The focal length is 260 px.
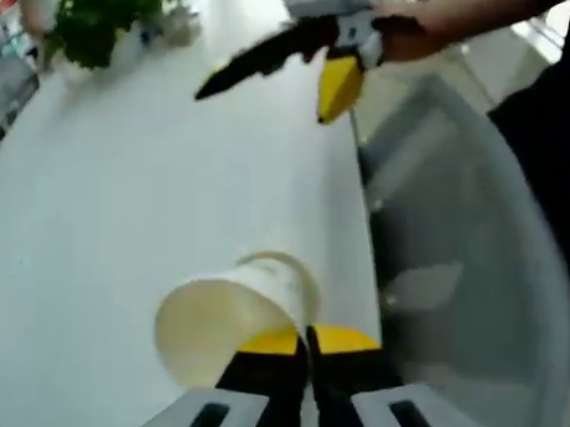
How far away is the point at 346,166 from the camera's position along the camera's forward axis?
350 millimetres

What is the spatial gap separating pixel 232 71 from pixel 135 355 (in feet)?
1.055

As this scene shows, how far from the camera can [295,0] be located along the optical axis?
185 millimetres

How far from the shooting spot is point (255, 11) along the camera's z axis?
2.293ft

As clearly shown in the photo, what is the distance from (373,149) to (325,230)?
147mm

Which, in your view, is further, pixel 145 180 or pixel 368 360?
pixel 145 180

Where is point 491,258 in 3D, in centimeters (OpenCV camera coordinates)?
(19.7, 4.3, 19.4)

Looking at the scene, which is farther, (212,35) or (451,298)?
(212,35)

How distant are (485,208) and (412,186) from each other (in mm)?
107

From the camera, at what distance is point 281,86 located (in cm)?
44.8

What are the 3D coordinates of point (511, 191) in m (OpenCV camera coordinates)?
(0.211, -0.021, 0.179)

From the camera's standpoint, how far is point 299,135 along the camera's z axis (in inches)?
15.01

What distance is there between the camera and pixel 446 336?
221 millimetres

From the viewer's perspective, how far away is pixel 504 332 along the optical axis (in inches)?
6.24

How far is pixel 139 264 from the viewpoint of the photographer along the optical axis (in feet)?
0.952

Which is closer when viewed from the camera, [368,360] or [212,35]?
[368,360]

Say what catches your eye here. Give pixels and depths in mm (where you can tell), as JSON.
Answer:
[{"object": "green potted plant", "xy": [100, 14]}, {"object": "paper cup", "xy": [231, 317]}, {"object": "white bench", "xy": [125, 193], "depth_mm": 343}]

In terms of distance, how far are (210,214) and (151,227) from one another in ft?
0.274
